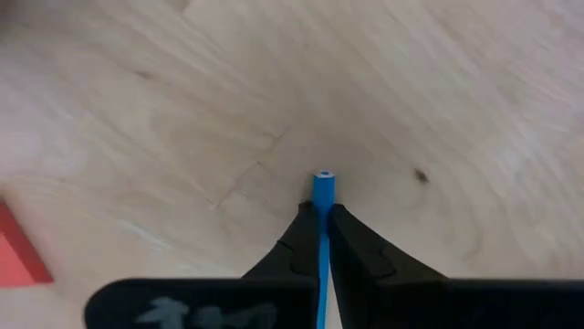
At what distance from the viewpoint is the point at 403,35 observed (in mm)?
87

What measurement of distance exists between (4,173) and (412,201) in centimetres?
16.0

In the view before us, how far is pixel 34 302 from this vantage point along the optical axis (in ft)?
0.477

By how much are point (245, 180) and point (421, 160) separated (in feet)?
0.205

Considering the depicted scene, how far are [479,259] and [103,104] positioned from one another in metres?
0.152

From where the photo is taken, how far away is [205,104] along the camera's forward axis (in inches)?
3.93

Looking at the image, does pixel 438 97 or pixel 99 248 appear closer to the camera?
pixel 438 97

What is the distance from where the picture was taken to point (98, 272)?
5.29 inches

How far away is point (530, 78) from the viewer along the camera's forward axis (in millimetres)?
88

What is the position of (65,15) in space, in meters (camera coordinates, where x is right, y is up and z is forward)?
(-0.072, 0.047, 0.092)

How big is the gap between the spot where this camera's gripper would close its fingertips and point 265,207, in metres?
0.022

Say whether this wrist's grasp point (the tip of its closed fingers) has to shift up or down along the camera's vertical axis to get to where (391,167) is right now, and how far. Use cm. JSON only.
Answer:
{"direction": "up", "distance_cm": 1.8}

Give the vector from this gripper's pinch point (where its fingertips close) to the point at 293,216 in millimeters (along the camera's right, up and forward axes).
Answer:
(-10, -1, 5)

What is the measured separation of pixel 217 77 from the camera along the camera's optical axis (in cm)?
9.6

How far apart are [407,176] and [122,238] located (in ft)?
0.390

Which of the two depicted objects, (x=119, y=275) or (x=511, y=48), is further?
(x=119, y=275)

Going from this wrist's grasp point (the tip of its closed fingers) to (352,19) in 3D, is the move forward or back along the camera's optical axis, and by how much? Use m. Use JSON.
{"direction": "back", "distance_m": 0.023}

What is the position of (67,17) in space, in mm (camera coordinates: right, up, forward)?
(-71, 47, 92)

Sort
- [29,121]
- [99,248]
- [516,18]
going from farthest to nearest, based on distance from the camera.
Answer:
[99,248]
[29,121]
[516,18]

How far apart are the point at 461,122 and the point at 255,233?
8.4 cm

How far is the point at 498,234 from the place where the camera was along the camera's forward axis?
0.110 metres

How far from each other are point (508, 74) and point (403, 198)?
5.0cm

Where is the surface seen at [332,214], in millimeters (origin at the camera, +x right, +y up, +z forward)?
(13, -16, 97)

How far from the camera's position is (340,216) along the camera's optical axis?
0.307 feet

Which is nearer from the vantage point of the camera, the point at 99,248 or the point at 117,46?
the point at 117,46

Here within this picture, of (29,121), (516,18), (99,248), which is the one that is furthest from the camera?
(99,248)

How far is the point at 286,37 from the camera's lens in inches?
3.54
